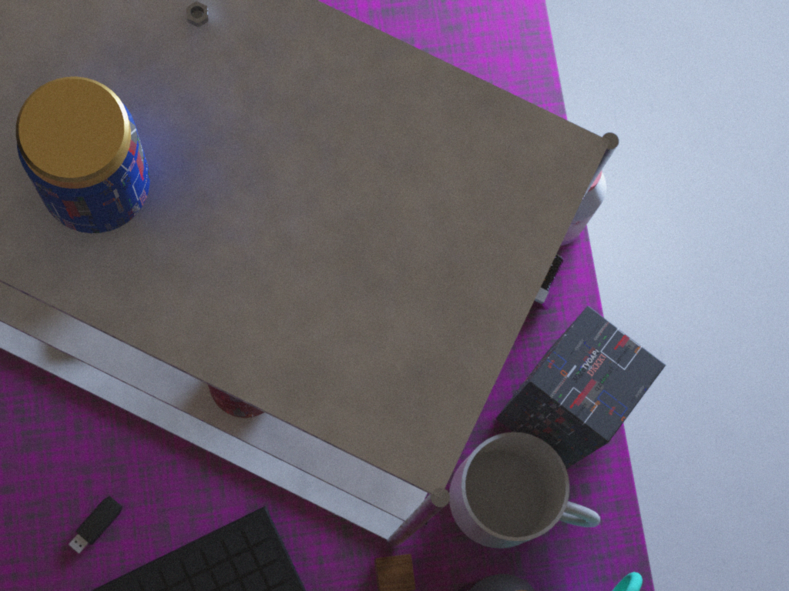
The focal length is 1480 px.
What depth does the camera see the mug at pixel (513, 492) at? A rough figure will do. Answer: 129 cm
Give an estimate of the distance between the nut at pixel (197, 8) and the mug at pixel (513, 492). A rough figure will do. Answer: 56 cm
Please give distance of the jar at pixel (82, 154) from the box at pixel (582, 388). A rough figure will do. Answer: 48 cm
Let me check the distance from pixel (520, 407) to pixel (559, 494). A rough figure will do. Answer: 8 cm
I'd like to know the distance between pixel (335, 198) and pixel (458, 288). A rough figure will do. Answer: 9 cm
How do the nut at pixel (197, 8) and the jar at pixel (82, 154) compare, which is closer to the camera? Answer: the jar
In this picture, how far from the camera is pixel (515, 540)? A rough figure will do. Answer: 119 cm
